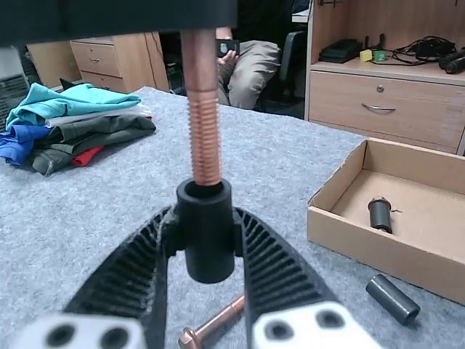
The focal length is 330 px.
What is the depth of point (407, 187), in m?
0.36
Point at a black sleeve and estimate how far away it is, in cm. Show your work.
Position in the image: (207, 251)
Endpoints: (179, 232), (234, 230)
Size in pixels = sqrt((234 - 179)**2 + (232 - 230)**2) = 55 px
Actual size ~ 2.0 cm
Depth = focal length * actual size / size in pixels = 330 * 2.0 / 55 = 12.0 cm
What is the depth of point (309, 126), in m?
0.52
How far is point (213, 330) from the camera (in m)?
0.24
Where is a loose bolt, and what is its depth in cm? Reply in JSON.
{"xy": [212, 326], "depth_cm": 24.1}
